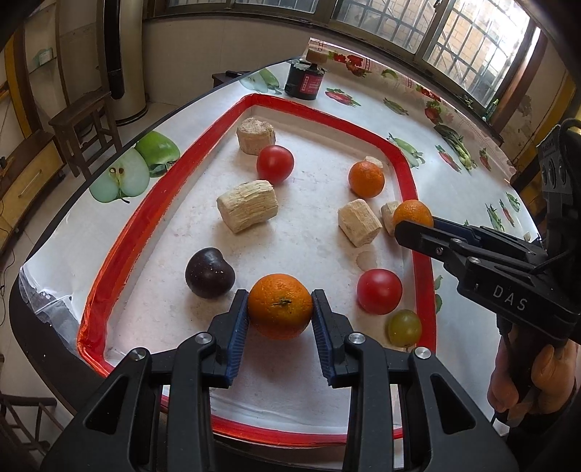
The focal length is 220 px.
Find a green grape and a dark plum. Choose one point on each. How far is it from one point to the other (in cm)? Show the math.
Green grape: at (402, 326), depth ≈ 12.7 cm
Dark plum: at (210, 276), depth ≈ 11.3 cm
Offset across the image ≈ 12.7 cm
Depth offset = 12.7 - 11.3 = 1.4 cm
Straight-line distance = √(offset across the image² + depth offset²) = √(12.7² + 1.4²) = 12.8 cm
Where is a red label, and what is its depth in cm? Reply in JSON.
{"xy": [311, 82], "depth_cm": 29.8}
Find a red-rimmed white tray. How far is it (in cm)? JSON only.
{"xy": [138, 297], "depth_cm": 11.4}
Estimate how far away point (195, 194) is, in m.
0.17
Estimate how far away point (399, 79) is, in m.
0.41
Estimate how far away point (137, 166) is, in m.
0.16
